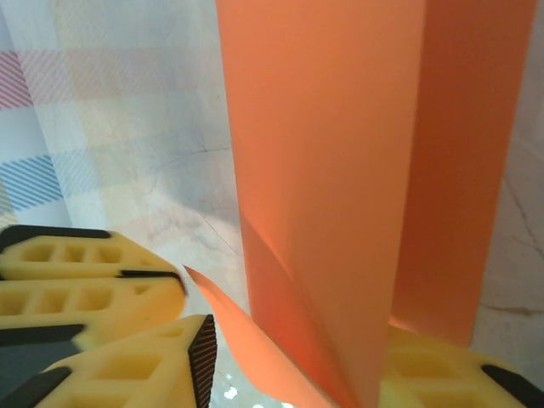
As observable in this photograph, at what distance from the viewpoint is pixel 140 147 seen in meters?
0.217

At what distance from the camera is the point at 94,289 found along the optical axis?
113 mm

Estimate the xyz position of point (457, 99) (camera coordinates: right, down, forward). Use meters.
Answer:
(0.039, -0.022, 0.068)

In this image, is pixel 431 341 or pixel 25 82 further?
pixel 25 82

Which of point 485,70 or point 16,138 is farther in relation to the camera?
point 16,138

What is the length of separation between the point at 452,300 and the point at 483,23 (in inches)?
2.41

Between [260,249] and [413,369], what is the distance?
7.5 cm

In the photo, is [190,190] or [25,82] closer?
[190,190]

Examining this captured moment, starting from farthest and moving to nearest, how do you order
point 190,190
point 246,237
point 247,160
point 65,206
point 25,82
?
point 65,206 > point 25,82 > point 190,190 > point 246,237 > point 247,160

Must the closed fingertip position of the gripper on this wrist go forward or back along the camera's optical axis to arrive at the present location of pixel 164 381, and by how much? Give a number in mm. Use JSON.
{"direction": "back", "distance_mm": 34}

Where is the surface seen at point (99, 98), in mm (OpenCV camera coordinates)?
(-130, -82, 255)

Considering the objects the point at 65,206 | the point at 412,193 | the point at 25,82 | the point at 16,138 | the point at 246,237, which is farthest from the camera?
the point at 65,206

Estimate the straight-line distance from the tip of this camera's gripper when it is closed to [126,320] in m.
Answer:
0.049

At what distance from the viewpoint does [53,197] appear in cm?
63.3

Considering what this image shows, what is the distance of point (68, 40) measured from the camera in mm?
270

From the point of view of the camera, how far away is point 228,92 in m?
0.126

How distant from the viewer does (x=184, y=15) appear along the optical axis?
13.4cm

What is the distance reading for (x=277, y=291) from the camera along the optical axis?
0.127 m

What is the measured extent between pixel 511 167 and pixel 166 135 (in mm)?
158

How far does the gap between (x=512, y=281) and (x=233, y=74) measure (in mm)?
101

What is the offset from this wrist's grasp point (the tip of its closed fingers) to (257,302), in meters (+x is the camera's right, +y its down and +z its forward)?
(-0.007, 0.010, 0.061)

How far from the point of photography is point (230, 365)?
0.212m

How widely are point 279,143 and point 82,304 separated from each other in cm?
8.2

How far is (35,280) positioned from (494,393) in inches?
5.20

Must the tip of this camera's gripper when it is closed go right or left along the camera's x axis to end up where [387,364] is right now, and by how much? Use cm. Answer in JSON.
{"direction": "right", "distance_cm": 2.2}

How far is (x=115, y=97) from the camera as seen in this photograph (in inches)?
8.87

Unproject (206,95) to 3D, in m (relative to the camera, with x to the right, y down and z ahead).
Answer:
(-0.025, -0.046, 0.139)
